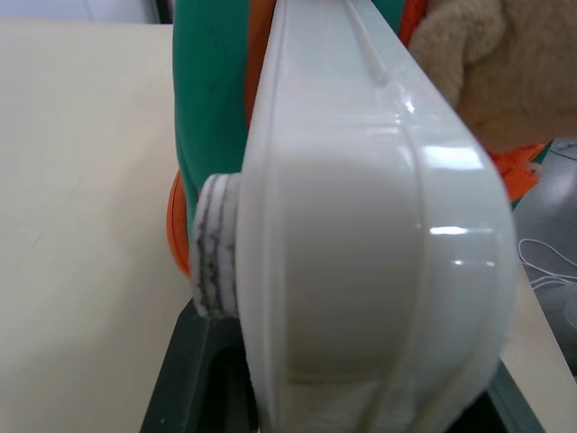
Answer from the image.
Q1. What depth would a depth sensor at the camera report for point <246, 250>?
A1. Roughly 6.1 centimeters

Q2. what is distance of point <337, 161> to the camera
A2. Roughly 6.1 centimeters

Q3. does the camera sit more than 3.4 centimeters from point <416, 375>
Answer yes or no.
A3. Yes

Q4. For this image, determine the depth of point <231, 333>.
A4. Roughly 6.6 centimeters

